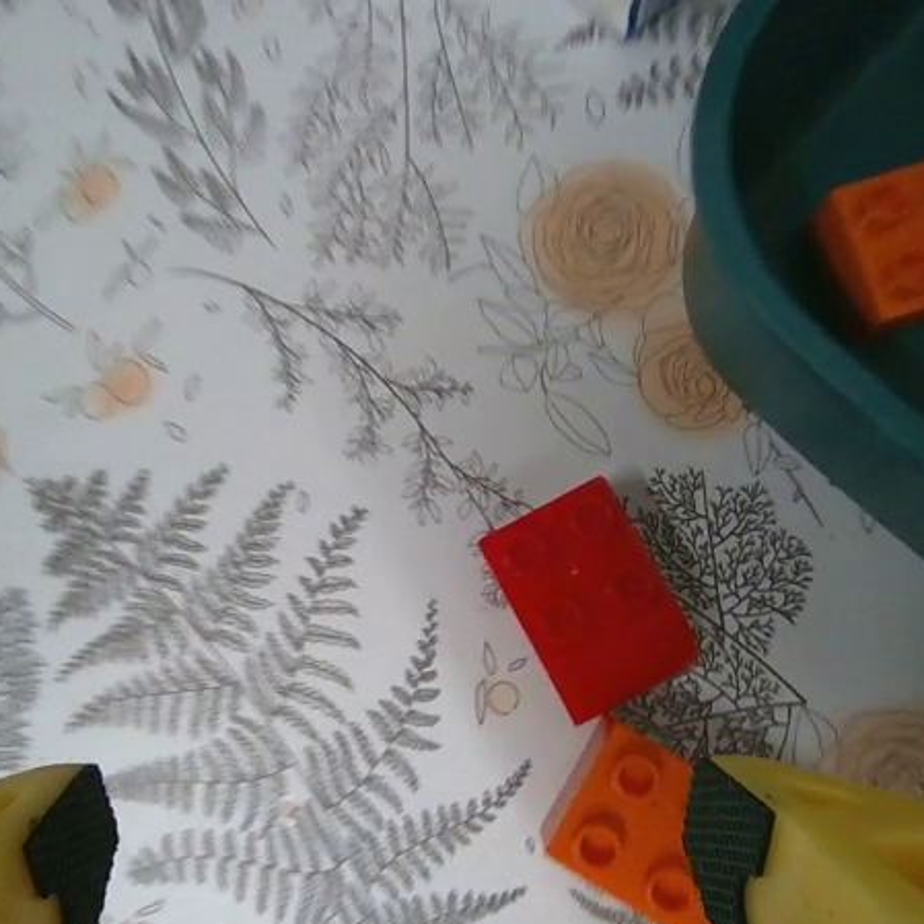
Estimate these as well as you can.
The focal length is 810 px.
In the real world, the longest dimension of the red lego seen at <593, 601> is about 0.05 m.
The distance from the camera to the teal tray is 0.19 m.
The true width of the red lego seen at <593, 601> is 0.03 m.
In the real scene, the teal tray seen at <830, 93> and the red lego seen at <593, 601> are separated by 0.14 m, point to point.
